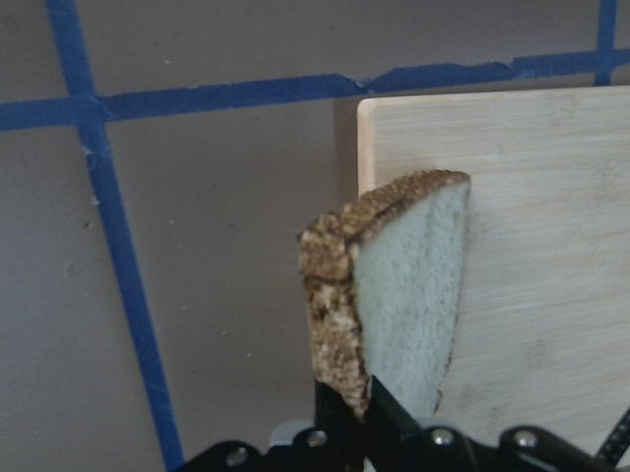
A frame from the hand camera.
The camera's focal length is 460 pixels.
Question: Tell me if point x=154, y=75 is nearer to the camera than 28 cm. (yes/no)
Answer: Yes.

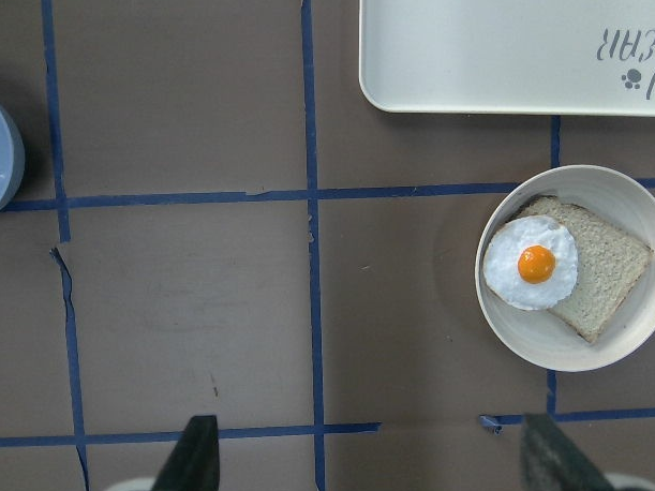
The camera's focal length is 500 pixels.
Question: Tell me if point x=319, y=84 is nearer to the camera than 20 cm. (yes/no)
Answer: No.

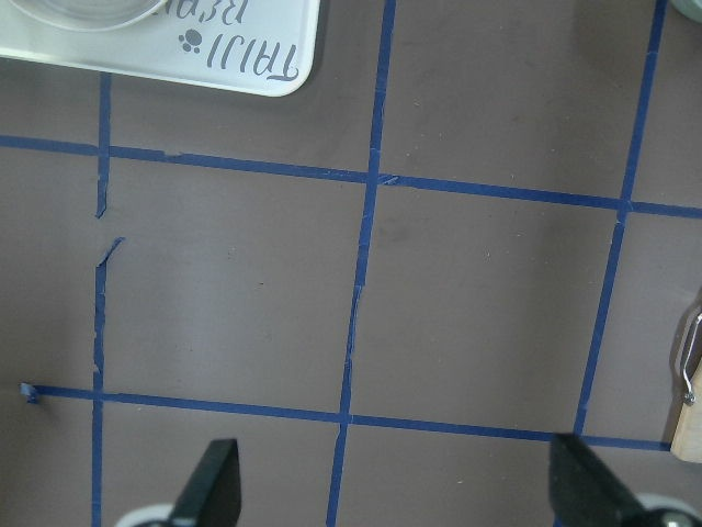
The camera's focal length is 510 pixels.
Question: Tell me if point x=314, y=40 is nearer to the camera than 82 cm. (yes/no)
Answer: Yes.

